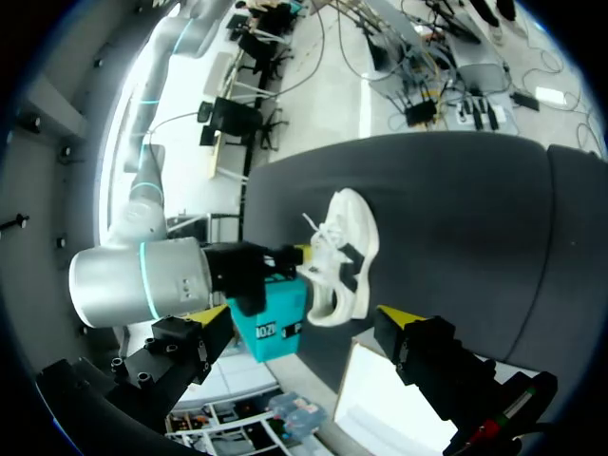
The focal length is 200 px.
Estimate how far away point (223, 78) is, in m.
2.549
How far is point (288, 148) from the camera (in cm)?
219.2
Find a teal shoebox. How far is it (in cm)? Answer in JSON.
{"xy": [269, 332], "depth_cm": 54.7}
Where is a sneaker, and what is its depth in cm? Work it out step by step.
Location: (334, 277)
Edges: (331, 325), (345, 189)
Size in the image = √((345 - 331)² + (325 - 189)²) = 137 px
Real size ≈ 27.7 cm
Depth = focal length · real size / size in the image = 200 · 27.7 / 137 = 40.4 cm
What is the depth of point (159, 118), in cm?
216.4
